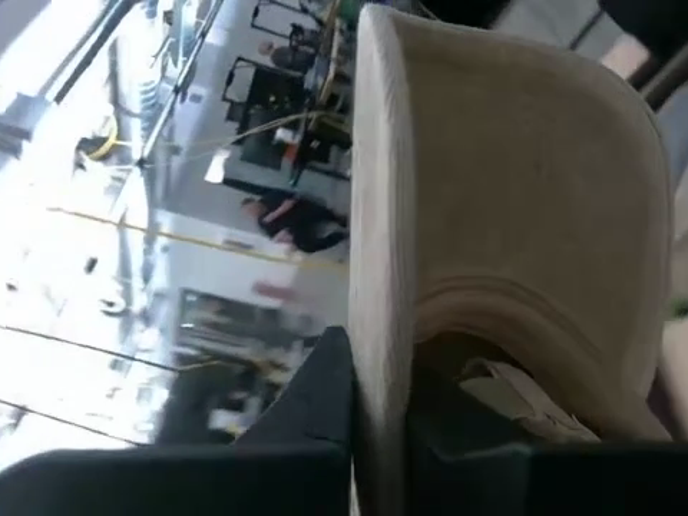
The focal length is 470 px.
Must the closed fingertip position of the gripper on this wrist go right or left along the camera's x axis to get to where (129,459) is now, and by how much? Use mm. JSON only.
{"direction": "left", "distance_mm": 18}

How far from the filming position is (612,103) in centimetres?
12.7

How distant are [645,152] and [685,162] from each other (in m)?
0.52

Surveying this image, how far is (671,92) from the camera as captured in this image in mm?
638

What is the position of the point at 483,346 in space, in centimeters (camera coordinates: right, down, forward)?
(3.7, 2.4, 12.9)

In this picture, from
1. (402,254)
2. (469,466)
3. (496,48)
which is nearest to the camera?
(469,466)

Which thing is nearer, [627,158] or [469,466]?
[469,466]

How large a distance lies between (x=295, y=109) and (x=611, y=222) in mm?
5104

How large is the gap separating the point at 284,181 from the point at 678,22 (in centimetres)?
441.8

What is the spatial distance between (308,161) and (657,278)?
492.1 centimetres

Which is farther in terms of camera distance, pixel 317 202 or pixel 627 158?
pixel 317 202

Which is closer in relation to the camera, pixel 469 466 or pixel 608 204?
pixel 469 466

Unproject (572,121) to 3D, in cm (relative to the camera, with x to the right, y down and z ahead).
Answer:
(6.0, -3.6, 12.8)

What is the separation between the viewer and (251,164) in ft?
15.87

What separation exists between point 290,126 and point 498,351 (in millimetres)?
5014

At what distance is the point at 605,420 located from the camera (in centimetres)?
12.0

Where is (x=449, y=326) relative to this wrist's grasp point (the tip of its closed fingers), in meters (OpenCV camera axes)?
(0.027, -0.002, 0.018)

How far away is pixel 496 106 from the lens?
124 mm

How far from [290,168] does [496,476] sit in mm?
4965

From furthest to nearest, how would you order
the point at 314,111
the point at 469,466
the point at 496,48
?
the point at 314,111
the point at 496,48
the point at 469,466

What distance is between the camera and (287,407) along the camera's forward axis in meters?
0.07

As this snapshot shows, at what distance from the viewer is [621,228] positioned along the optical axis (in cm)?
13.1

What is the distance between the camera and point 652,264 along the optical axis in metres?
0.13

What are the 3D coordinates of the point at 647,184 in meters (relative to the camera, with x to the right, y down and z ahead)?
(0.081, -0.020, 0.130)

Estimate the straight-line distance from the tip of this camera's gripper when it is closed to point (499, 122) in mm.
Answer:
70

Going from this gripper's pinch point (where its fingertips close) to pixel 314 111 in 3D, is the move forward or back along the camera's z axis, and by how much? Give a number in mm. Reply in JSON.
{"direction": "forward", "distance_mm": 4733}

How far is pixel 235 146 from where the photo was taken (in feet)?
15.83
